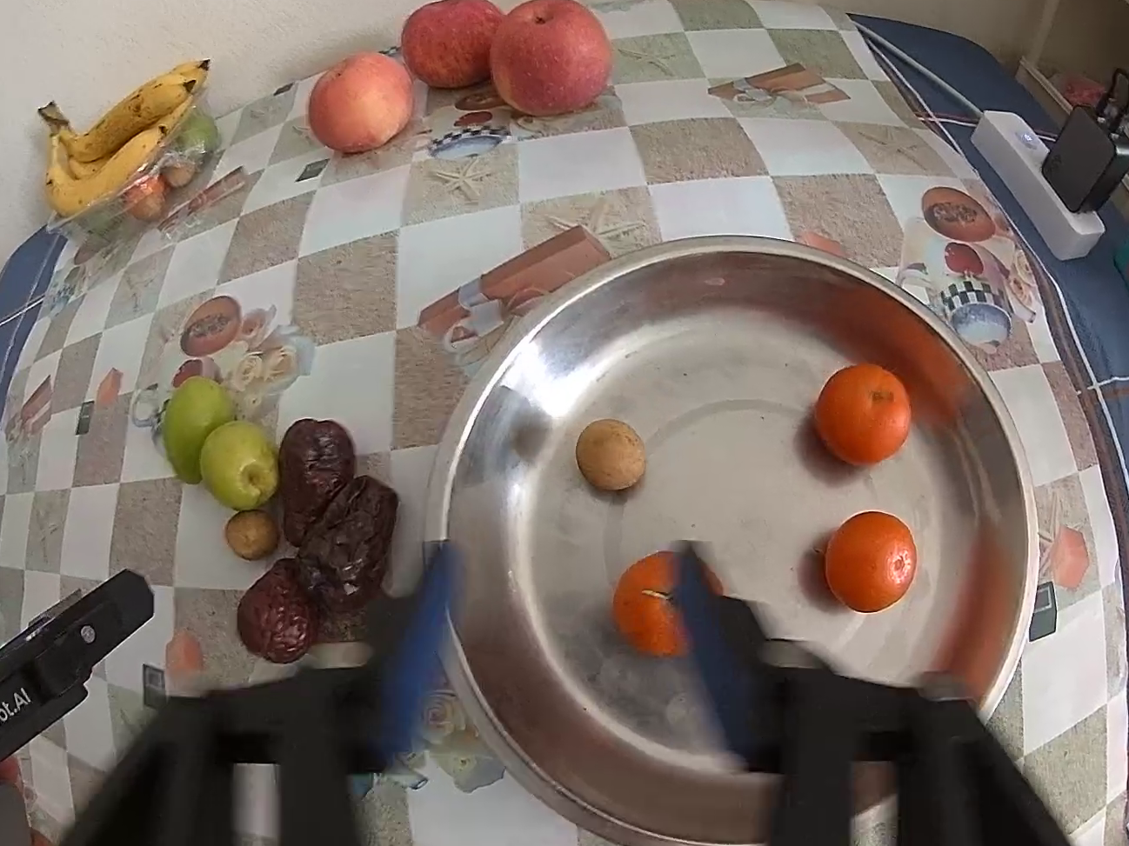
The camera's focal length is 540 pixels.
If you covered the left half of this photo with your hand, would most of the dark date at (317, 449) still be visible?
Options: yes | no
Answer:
no
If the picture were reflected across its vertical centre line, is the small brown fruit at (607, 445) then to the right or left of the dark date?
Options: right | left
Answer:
left
